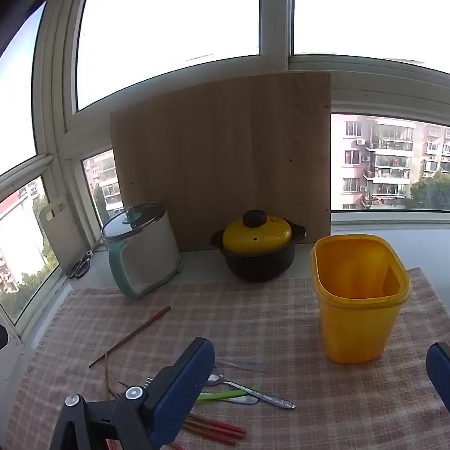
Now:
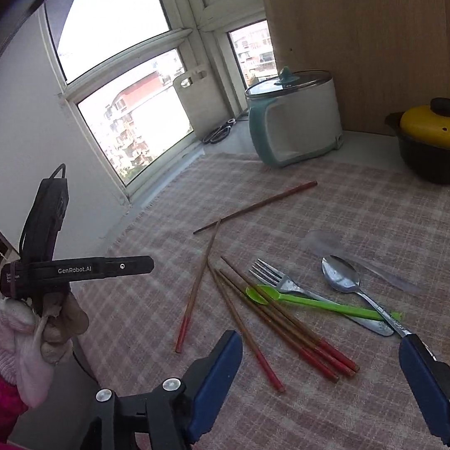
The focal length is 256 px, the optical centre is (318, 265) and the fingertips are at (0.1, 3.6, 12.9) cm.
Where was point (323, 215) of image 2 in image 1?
[181, 333]
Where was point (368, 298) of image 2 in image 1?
[232, 383]
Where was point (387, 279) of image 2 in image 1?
[240, 366]
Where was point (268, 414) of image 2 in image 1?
out of view
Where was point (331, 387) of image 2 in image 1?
[233, 449]
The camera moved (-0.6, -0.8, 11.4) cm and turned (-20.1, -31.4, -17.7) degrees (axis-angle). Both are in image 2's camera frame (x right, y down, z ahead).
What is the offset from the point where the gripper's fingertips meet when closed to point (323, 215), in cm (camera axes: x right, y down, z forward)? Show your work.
In image 1: (181, 333)
Lens distortion: too large to triangulate
Depth ≈ 35.8 cm
Right of the camera = (x - centre x) × depth / focal length = (323 - 318) × 35.8 / 256 = 0.7 cm
Down from the camera = (y - centre y) × depth / focal length = (215 - 265) × 35.8 / 256 = -7.0 cm
Offset = (right, down, depth) - fingertips = (0.7, -7.0, 35.8) - (0.1, 3.6, 12.9) = (0.6, -10.6, 22.9) cm
If I closed now, would that point be between the fingertips? no
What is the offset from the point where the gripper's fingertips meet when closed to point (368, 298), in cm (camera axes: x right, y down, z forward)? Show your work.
In image 1: (232, 383)
Lens distortion: too large to triangulate
Depth ≈ 26.6 cm
Right of the camera = (x - centre x) × depth / focal length = (368 - 318) × 26.6 / 256 = 5.2 cm
Down from the camera = (y - centre y) × depth / focal length = (298 - 265) × 26.6 / 256 = 3.4 cm
Offset = (right, down, depth) - fingertips = (5.2, 3.4, 26.6) - (0.1, 3.6, 12.9) = (5.1, -0.2, 13.7) cm
If I closed now, would that point be between the fingertips? no
